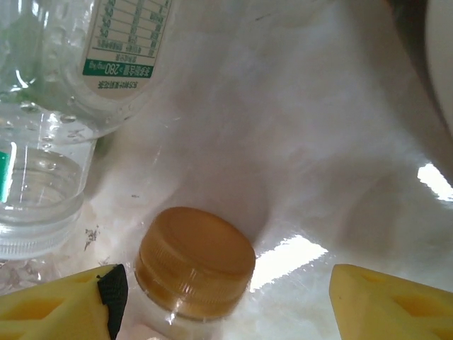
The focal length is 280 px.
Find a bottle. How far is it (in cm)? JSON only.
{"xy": [195, 260], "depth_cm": 9.4}
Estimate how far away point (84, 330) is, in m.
0.068
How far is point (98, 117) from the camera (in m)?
0.085
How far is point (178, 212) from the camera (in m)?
0.114
